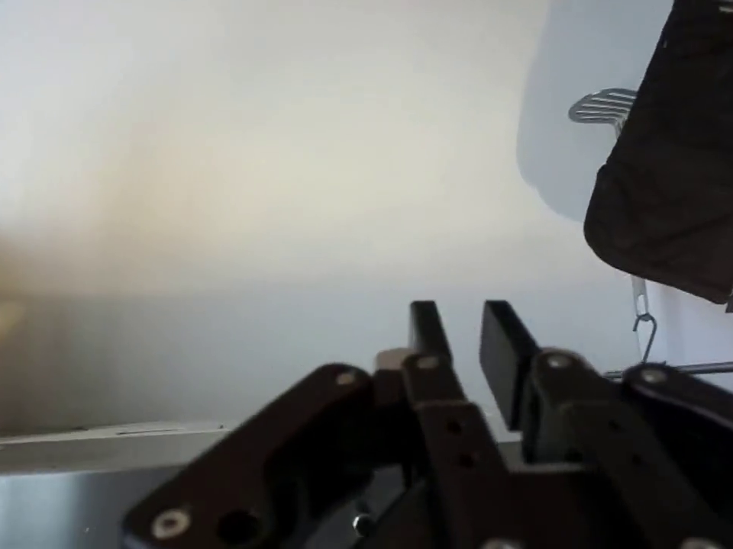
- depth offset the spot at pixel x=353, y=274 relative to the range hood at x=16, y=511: 53.0 cm
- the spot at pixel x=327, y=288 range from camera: 71.0 cm
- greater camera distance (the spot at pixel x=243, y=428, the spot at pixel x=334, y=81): The spot at pixel x=334, y=81
